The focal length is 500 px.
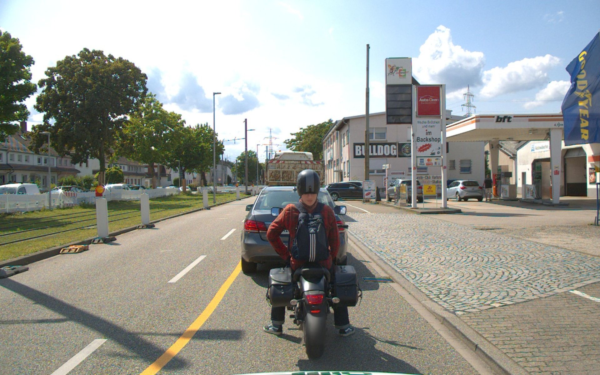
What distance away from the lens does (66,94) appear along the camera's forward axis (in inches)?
1521

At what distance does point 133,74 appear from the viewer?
40.8 m

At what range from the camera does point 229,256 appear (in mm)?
10698

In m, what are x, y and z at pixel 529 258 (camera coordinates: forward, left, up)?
(9.50, -4.22, -1.33)

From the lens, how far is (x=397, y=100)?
25.5 metres

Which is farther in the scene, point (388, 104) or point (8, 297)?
point (388, 104)

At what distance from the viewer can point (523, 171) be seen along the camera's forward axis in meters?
49.1

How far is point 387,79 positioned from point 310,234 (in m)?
22.0

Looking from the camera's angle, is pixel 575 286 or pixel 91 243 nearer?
pixel 575 286

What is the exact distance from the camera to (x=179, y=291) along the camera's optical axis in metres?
7.30

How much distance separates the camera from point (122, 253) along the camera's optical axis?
38.6 feet

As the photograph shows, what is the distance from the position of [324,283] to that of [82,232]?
1387cm

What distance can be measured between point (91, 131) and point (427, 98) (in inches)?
1037

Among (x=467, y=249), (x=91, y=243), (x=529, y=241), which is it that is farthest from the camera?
(x=91, y=243)

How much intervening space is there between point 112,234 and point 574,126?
51.6 feet

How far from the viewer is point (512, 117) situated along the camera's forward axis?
93.9 ft

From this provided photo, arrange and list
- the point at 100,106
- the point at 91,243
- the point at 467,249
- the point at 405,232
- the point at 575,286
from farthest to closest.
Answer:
the point at 100,106 → the point at 405,232 → the point at 91,243 → the point at 467,249 → the point at 575,286

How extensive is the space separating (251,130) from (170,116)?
14.8 metres

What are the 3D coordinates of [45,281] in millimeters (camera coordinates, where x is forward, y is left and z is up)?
(8532, 4393, -1562)

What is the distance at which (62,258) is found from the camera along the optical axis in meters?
11.3

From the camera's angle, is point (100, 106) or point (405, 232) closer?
point (405, 232)

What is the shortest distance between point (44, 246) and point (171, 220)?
981 cm

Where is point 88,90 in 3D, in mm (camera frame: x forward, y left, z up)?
(40438, 17369, 7149)
